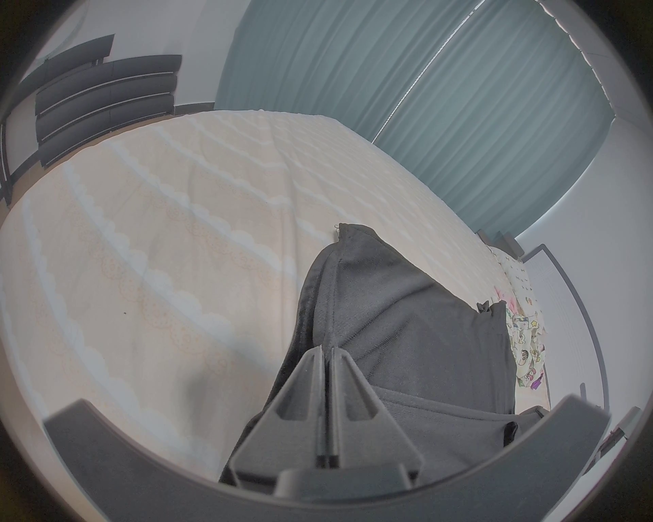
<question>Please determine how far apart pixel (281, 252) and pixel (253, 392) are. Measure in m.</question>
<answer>0.122 metres or so.</answer>
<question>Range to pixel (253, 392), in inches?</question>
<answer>Pixel (253, 392) sits about 3.7 inches away.</answer>
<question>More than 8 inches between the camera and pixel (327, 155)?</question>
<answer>Yes.</answer>
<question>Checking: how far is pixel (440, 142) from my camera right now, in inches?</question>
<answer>Approximately 41.2 inches.</answer>
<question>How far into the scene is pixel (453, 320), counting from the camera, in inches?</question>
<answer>Roughly 9.6 inches.</answer>
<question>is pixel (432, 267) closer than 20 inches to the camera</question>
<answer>Yes.</answer>
